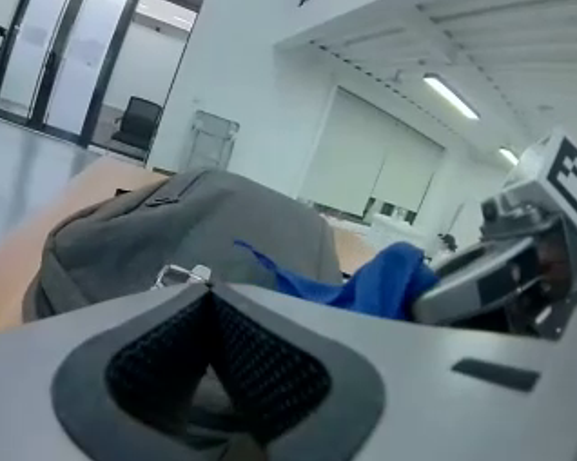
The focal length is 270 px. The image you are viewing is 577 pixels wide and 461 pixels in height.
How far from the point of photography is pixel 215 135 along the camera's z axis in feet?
11.471

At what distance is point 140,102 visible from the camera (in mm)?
3010

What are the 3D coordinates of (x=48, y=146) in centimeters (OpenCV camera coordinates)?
(-294.4, -88.8, 244.4)

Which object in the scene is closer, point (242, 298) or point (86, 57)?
point (242, 298)

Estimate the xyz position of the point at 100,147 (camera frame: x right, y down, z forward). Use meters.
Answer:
(-2.633, -1.065, 3.158)

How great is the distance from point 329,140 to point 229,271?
4586 millimetres

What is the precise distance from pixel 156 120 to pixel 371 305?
3.769m

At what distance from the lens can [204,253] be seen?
26.1 cm

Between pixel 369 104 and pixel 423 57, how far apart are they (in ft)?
5.718

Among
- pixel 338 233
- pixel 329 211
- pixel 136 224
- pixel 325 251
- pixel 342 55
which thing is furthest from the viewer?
pixel 329 211

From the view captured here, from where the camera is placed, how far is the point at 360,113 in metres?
4.586

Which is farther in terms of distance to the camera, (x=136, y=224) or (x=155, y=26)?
(x=155, y=26)

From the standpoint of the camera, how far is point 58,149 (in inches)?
99.24

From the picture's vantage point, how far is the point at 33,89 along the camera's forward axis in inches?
92.55

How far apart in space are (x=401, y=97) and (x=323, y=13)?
9.329ft

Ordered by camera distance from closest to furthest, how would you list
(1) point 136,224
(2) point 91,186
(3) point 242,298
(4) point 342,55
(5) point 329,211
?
(3) point 242,298, (1) point 136,224, (2) point 91,186, (4) point 342,55, (5) point 329,211

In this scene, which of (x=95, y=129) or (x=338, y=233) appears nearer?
(x=338, y=233)

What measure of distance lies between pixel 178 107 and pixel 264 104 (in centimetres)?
126.1

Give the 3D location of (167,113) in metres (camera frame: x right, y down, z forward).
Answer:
(-1.571, -1.524, 3.167)

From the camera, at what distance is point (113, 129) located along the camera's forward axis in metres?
2.963

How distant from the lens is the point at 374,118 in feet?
15.631

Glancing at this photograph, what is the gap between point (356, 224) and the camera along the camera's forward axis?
5256 millimetres

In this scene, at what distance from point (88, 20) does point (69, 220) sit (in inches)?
167.01
